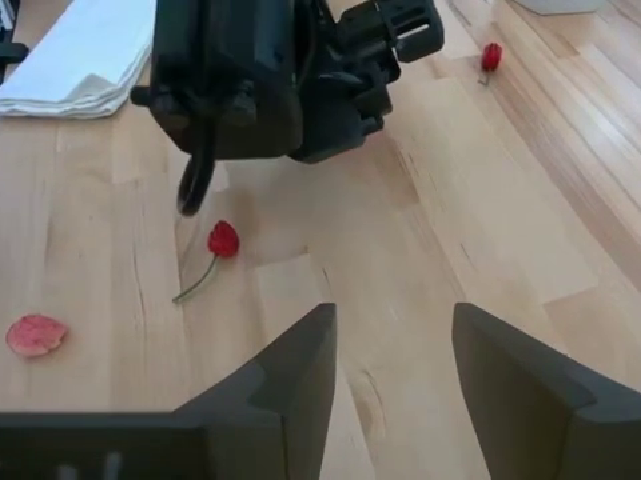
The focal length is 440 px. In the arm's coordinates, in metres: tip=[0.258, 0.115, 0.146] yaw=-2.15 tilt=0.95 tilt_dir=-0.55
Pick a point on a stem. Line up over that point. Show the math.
Stem: pixel (183, 295)
Spot straight below the gripper: (389, 434)
Error right in the picture ~ -0.139 m
Error up in the picture ~ 0.088 m
Picture right, in the arm's axes = (cos(yaw), sin(yaw)) = (cos(-2.15), sin(-2.15)) = (-0.547, -0.837)
Picture up, in the arm's axes = (-sin(yaw), cos(yaw)) = (0.837, -0.547)
Move = error right * picture right + error up * picture up = -0.139 * (-0.547, -0.837) + 0.088 * (0.837, -0.547) = (0.150, 0.068) m
Goal = tip + move = (0.258, 0.115) + (0.150, 0.068) = (0.408, 0.183) m
Length of the move = sqrt(0.150**2 + 0.068**2) = 0.165 m
Lined up already (within 0.02 m)? 0.165 >= 0.02, so no
